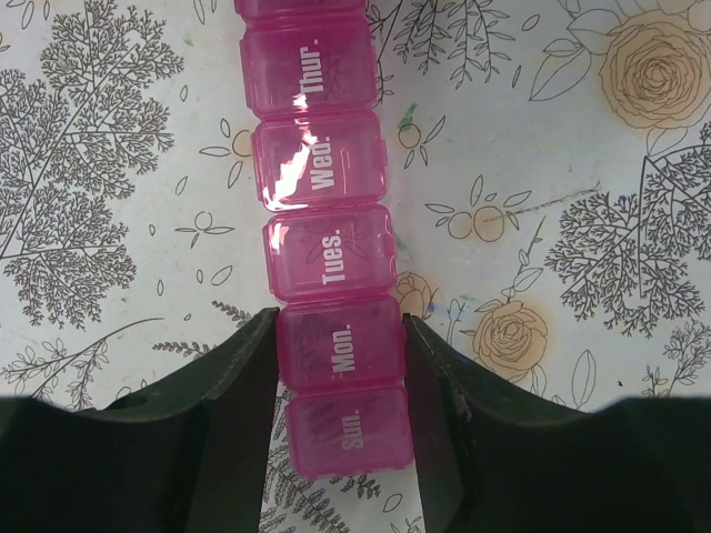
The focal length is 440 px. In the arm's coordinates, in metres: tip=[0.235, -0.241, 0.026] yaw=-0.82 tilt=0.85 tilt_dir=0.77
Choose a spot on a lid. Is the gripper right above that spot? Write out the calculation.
Lid: at (349, 433)
Going straight down, the gripper lands at: (342, 323)
Offset right in the picture ≈ 0.003 m
Offset up in the picture ≈ -0.033 m
Picture right, in the arm's axes = (cos(yaw), sin(yaw)) = (cos(-0.82), sin(-0.82)) = (0.682, -0.731)
Picture up, in the arm's axes = (-sin(yaw), cos(yaw)) = (0.731, 0.682)
Move = offset right · picture right + offset up · picture up = 0.003 · (0.682, -0.731) + (-0.033) · (0.731, 0.682) = (-0.022, -0.025) m
New position = tip + move = (0.235, -0.241) + (-0.022, -0.025) = (0.213, -0.266) m
Distance to move = √((-0.022)² + (-0.025)²) = 0.033 m
Lined up (within 0.02 m)? 0.033 ≥ 0.02, so no
